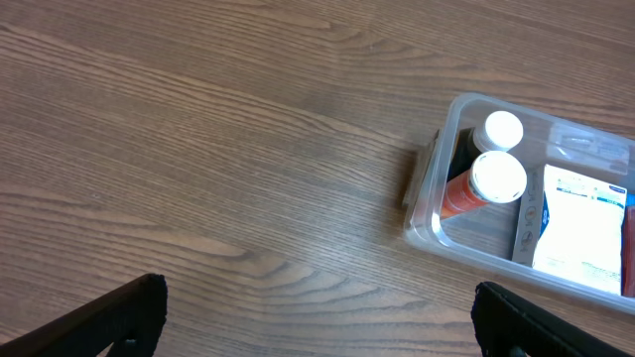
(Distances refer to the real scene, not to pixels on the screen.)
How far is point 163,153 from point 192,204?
0.064 metres

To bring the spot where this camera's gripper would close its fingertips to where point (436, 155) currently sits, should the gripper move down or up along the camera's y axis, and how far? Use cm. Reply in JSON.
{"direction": "up", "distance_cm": 5.3}

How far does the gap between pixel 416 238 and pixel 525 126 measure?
13.6 centimetres

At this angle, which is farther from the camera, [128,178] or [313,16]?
[313,16]

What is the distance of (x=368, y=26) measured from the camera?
15.44 inches

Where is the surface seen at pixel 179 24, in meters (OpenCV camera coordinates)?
(-0.164, -0.181, 0.373)

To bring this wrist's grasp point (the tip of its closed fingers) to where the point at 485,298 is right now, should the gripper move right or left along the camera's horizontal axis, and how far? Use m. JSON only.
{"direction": "right", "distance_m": 0.048}

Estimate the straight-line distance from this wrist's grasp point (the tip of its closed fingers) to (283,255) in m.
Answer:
0.227

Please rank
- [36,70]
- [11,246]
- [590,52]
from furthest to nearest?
1. [590,52]
2. [36,70]
3. [11,246]

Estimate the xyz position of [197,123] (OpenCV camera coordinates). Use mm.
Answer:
(-129, -60, 343)

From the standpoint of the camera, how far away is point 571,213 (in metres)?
0.304

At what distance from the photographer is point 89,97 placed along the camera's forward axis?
34.2cm

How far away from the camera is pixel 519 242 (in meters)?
0.322

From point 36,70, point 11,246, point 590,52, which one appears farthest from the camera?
point 590,52

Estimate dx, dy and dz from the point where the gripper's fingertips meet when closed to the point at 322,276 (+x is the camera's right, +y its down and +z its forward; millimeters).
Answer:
(5, 60, 219)

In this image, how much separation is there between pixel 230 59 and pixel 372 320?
1.038 feet

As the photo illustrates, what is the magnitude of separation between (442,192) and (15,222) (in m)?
0.388

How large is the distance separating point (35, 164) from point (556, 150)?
50.7cm

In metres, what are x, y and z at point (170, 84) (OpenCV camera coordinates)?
(-0.164, -0.104, 0.352)

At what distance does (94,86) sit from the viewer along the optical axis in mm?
345

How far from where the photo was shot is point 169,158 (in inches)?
13.04

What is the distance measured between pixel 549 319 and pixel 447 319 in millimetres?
276

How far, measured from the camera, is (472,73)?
38.7 cm

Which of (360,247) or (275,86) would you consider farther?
(275,86)

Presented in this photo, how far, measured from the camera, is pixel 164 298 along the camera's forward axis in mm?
96

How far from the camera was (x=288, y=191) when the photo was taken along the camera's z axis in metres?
0.332

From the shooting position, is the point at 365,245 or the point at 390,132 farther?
the point at 390,132
